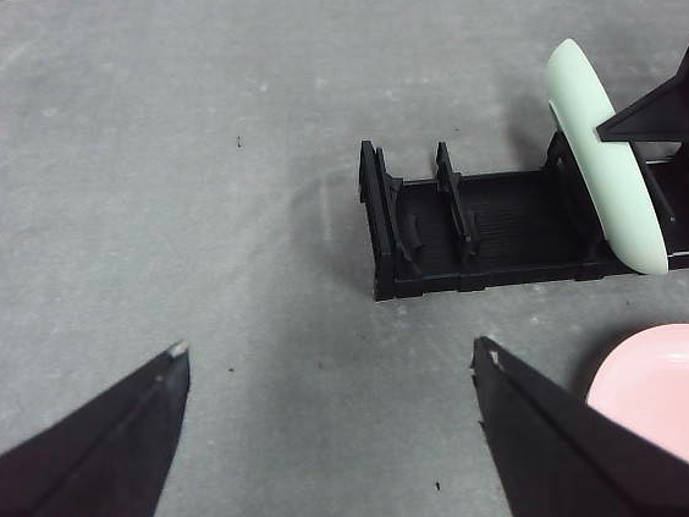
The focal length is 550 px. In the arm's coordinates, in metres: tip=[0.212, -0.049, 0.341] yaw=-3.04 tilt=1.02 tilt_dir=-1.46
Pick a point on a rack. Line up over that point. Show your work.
Rack: pixel (484, 225)
Spot straight below the gripper: below the image
Gap right in the image ~ 0.137 m
Gap up in the image ~ 0.266 m
Image right, in the arm's axes = (cos(yaw), sin(yaw)) = (cos(-3.04), sin(-3.04)) = (-0.995, -0.101)
Image up, in the arm's axes = (-sin(yaw), cos(yaw)) = (0.101, -0.995)
Move = gap right * image right + gap up * image up = 0.137 * (-0.995, -0.101) + 0.266 * (0.101, -0.995) = (-0.109, -0.279) m
New position = tip + move = (0.212, -0.049) + (-0.109, -0.279) = (0.103, -0.328) m
Distance to move = sqrt((-0.109)**2 + (-0.279)**2) = 0.300 m
Lined up already (within 0.02 m)? 0.300 >= 0.02, so no
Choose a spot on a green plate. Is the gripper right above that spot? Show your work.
Green plate: pixel (605, 163)
Spot straight below the gripper: below the image
Gap right in the image ~ 0.176 m
Gap up in the image ~ 0.203 m
Image right, in the arm's axes = (cos(yaw), sin(yaw)) = (cos(-3.04), sin(-3.04)) = (-0.995, -0.101)
Image up, in the arm's axes = (-sin(yaw), cos(yaw)) = (0.101, -0.995)
Move = gap right * image right + gap up * image up = 0.176 * (-0.995, -0.101) + 0.203 * (0.101, -0.995) = (-0.155, -0.220) m
New position = tip + move = (0.212, -0.049) + (-0.155, -0.220) = (0.057, -0.269) m
Distance to move = sqrt((-0.155)**2 + (-0.220)**2) = 0.269 m
Lined up (within 0.02 m)? 0.269 >= 0.02, so no
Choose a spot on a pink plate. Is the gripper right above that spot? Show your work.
Pink plate: pixel (666, 390)
Spot straight below the gripper: below the image
Gap right in the image ~ 0.255 m
Gap up in the image ~ 0.112 m
Image right, in the arm's axes = (cos(yaw), sin(yaw)) = (cos(-3.04), sin(-3.04)) = (-0.995, -0.101)
Image up, in the arm's axes = (-sin(yaw), cos(yaw)) = (0.101, -0.995)
Move = gap right * image right + gap up * image up = 0.255 * (-0.995, -0.101) + 0.112 * (0.101, -0.995) = (-0.242, -0.137) m
New position = tip + move = (0.212, -0.049) + (-0.242, -0.137) = (-0.030, -0.186) m
Distance to move = sqrt((-0.242)**2 + (-0.137)**2) = 0.278 m
Lined up (within 0.02 m)? 0.278 >= 0.02, so no
